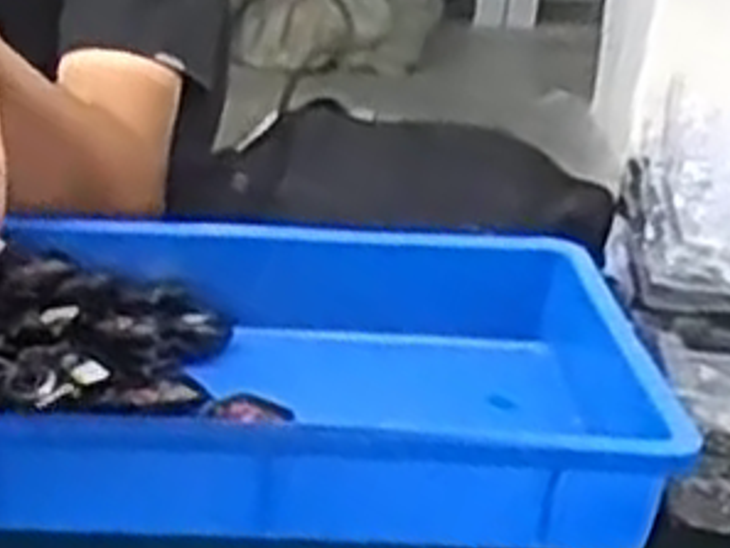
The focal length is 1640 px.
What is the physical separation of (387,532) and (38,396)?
0.180 metres

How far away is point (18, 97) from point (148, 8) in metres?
0.201

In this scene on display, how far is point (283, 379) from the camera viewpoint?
2.897 feet

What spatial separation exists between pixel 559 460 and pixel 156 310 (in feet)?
0.845

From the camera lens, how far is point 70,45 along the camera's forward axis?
1.033 m

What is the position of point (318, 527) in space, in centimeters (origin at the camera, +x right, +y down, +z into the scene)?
(-2.1, 11.2, 73.1)

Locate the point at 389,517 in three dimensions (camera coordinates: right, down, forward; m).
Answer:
(0.010, 0.108, 0.733)

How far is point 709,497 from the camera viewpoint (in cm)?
78.3

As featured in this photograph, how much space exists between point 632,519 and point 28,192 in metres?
0.384

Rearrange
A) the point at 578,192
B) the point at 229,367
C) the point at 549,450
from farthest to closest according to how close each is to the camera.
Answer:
the point at 578,192
the point at 229,367
the point at 549,450

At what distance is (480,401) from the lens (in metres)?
0.882

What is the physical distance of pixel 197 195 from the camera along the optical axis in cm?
117.1

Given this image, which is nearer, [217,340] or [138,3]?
[217,340]

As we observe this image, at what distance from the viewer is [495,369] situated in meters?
0.908

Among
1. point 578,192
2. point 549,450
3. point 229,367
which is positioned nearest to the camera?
point 549,450

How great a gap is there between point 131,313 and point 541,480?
0.254 m

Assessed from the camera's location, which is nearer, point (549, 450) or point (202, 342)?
point (549, 450)

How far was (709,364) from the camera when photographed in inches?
33.37

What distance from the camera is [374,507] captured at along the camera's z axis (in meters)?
0.734

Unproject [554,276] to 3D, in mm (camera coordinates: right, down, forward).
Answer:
(102, 2, 927)

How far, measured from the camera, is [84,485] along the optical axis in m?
0.733
